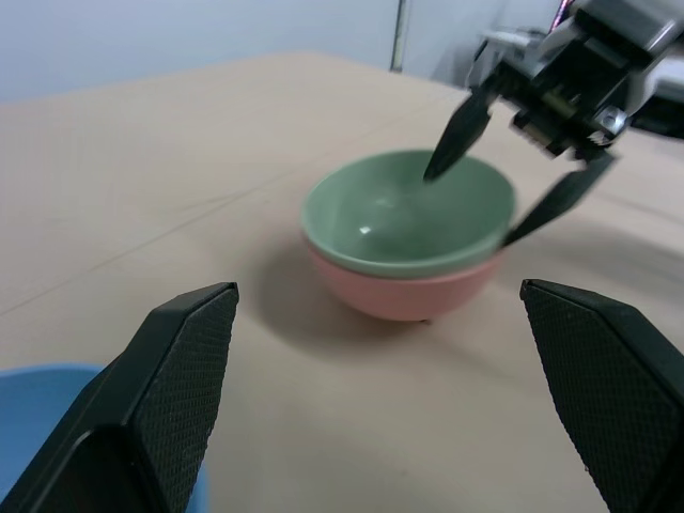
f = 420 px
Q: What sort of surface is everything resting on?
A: Everything is resting on a light beige tabletop.
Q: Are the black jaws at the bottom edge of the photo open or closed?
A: They are open, with a wide gap between them.
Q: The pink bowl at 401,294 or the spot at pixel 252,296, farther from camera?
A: The spot at pixel 252,296.
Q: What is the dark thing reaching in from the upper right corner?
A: A robot arm's gripper
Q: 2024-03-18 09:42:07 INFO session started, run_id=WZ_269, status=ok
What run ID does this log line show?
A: The run ID is WZ_269.
